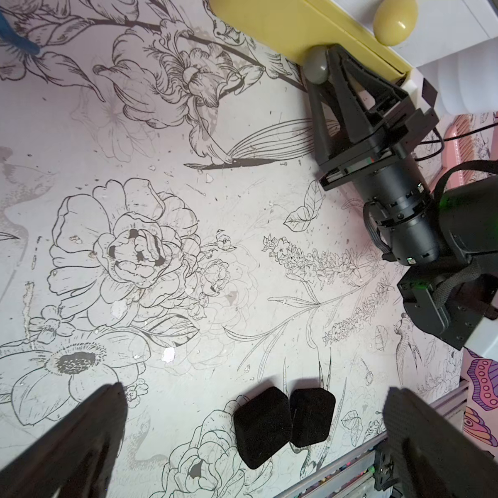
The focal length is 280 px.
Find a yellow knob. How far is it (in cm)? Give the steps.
Position in the image: (401, 26)
Edge pixels: (373, 23), (415, 23)
Size in the image = 415 - 373 = 42 px
True size ≈ 2.8 cm
Depth = focal length · true size / size in the image = 280 · 2.8 / 42 = 18.7 cm
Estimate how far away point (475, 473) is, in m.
0.061
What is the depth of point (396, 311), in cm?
44.7
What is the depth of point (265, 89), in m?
0.266
